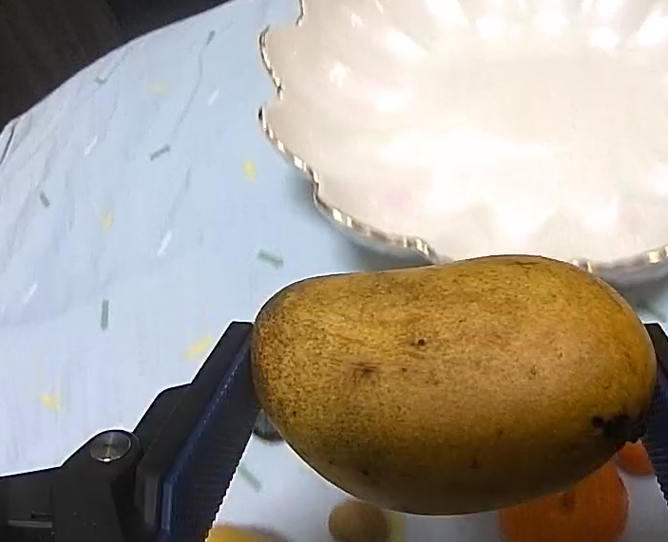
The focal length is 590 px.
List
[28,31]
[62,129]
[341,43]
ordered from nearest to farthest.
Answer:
[341,43], [62,129], [28,31]

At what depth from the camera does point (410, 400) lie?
91 millimetres

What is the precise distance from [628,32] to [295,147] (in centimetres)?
22.2

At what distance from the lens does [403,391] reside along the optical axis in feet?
0.303

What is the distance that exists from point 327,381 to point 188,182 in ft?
0.867

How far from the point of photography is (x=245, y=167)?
33.6 centimetres

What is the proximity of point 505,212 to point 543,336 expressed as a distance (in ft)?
0.630

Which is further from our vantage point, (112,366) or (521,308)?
(112,366)

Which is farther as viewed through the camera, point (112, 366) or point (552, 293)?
point (112, 366)

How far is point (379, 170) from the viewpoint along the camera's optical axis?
0.950ft

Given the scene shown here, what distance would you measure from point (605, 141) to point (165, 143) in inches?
10.46

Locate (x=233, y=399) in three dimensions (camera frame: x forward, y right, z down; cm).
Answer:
(10.3, -1.8, 2.3)

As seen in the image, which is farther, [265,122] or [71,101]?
[71,101]

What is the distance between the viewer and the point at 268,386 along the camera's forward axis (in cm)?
10.6

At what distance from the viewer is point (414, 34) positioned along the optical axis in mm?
335

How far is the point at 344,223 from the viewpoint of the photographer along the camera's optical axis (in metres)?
0.216

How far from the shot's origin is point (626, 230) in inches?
9.65

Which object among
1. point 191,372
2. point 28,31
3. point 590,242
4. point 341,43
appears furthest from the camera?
point 28,31

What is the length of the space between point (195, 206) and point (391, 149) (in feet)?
0.381

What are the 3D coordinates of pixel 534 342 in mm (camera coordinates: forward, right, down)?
(89, 31, 12)

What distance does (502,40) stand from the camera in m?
0.333

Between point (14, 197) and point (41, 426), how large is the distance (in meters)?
0.171

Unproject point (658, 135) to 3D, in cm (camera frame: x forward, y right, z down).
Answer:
(26.9, 17.1, -6.9)
